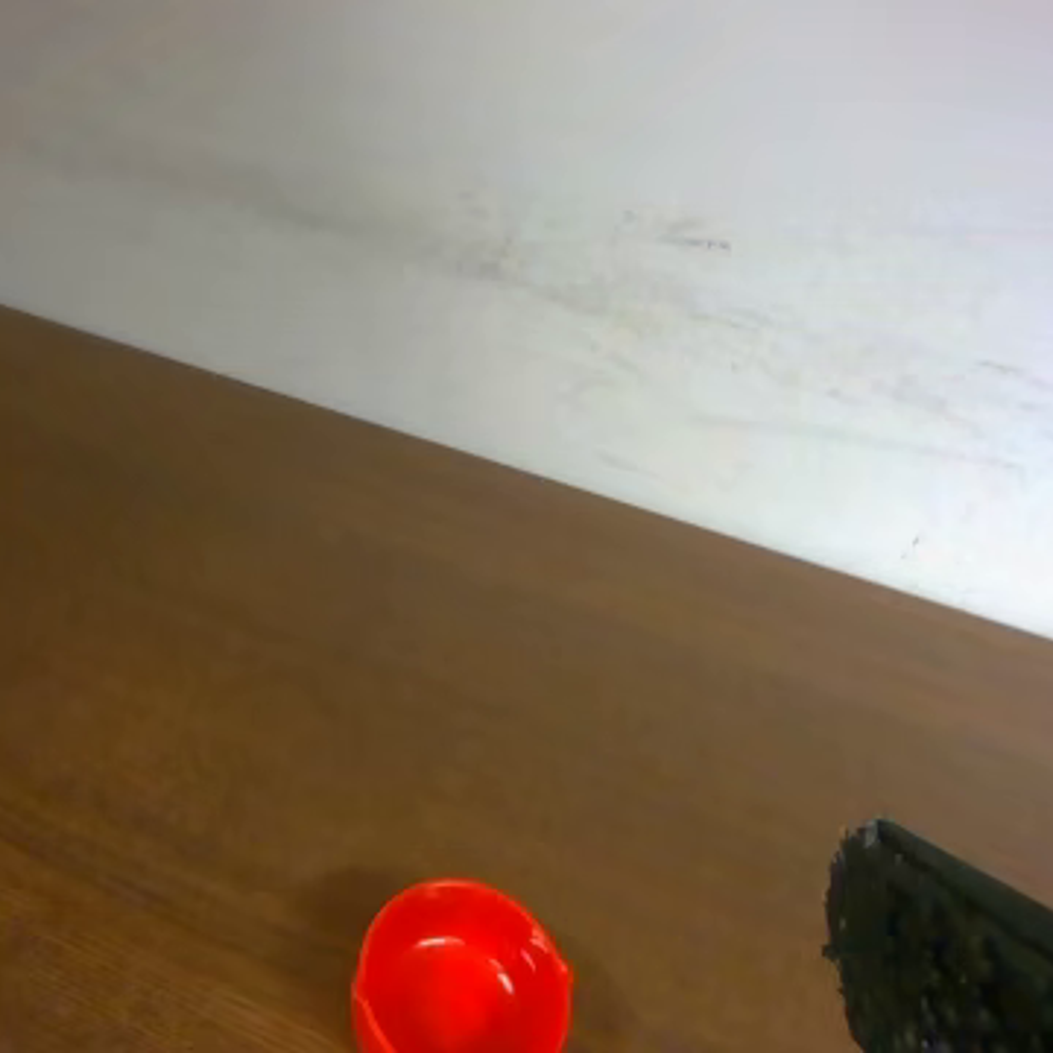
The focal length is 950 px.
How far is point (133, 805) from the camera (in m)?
0.323
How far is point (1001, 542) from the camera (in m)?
0.564
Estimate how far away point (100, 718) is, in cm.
35.7
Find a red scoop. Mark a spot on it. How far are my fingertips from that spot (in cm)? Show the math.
Where the fingertips would meet: pixel (396, 864), depth ≈ 9.5 cm
Red scoop: pixel (466, 978), depth ≈ 27.8 cm
Ahead = object depth − fingertip depth = 27.8 − 9.5 = 18.3 cm
Right of the fingertips ≈ 1.9 cm
Down from the fingertips ≈ 9.9 cm
Distance = √(ahead² + right² + down²) = √(18.3² + 1.9² + 9.9²) = 20.9 cm
